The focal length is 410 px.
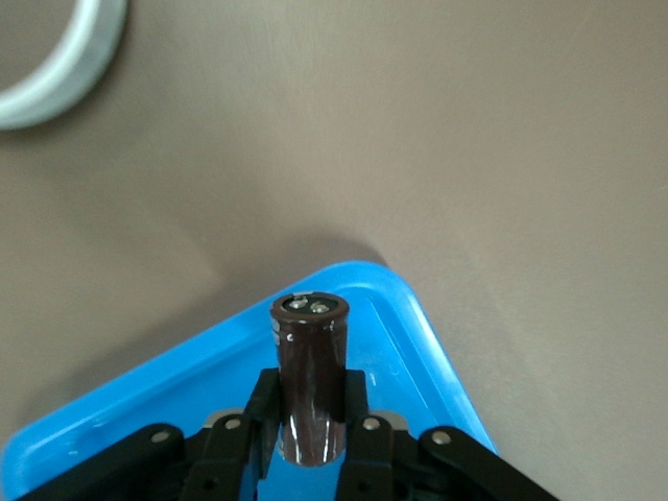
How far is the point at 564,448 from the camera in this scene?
258mm

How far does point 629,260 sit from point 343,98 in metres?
0.195

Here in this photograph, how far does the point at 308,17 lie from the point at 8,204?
20.6 cm

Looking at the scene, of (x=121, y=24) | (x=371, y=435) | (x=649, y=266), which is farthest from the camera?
(x=649, y=266)

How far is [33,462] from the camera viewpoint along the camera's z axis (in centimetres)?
23.2

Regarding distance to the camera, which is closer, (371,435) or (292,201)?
(371,435)

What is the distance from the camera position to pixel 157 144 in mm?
232

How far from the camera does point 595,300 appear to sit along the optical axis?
24.4 cm

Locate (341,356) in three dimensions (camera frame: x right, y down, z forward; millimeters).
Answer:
(2, 39, 156)

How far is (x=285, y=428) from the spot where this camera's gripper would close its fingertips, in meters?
0.013

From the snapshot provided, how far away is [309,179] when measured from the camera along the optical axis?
23.5 cm

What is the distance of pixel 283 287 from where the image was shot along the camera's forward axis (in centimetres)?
24.4

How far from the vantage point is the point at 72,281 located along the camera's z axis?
0.245 meters

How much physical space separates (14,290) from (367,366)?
0.728 feet

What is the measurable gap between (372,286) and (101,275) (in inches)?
6.47

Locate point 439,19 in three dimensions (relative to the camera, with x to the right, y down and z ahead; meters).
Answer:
(0.057, -0.130, 0.222)

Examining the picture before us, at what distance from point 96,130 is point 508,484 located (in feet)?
0.847

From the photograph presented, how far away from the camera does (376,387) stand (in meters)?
0.251

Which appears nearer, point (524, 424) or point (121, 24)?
point (121, 24)

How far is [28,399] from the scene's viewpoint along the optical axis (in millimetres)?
256

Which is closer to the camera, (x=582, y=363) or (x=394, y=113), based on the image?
(x=394, y=113)

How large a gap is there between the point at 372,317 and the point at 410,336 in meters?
0.035

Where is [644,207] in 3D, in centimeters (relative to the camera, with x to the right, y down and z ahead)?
(18.1, -2.8, 23.6)

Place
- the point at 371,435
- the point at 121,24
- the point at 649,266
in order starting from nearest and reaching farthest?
the point at 371,435
the point at 121,24
the point at 649,266

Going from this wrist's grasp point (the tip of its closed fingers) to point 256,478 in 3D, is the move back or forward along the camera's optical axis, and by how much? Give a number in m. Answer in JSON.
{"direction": "back", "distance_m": 0.046}

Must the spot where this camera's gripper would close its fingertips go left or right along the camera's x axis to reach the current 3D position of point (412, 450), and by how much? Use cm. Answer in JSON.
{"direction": "right", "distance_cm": 3.1}

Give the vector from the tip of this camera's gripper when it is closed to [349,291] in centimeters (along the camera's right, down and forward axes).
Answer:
(1.7, -4.3, 5.0)
